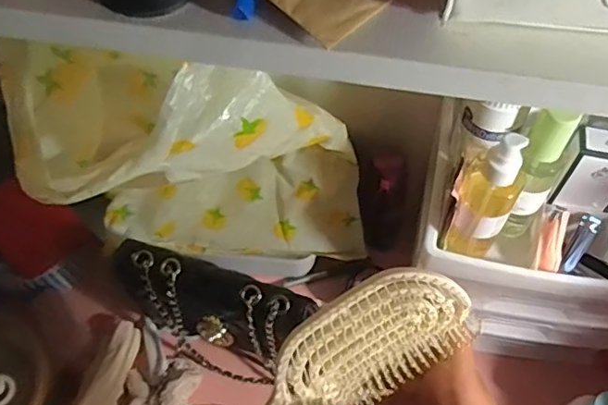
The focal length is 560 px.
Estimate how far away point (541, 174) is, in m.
0.450
